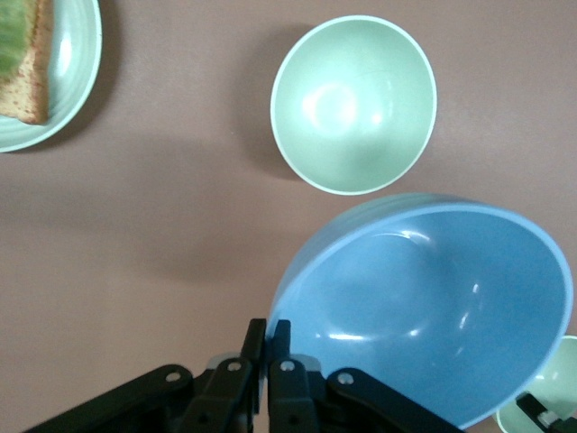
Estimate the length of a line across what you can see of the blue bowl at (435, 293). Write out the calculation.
Real size ≈ 11.8 cm
Edges: (302, 248), (556, 347)
Apparent size = sqrt((556 - 302)^2 + (347 - 248)^2) = 273 px
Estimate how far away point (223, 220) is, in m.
0.341
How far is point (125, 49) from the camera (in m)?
0.285
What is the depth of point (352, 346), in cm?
19.7
